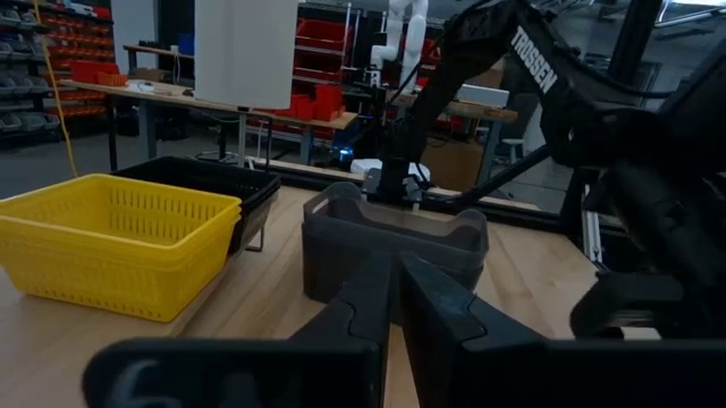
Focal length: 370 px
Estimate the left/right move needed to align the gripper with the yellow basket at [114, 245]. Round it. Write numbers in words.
left by nineteen centimetres
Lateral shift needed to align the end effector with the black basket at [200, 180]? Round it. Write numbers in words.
left by twenty-two centimetres
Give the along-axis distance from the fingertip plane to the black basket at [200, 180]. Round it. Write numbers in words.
thirty-five centimetres
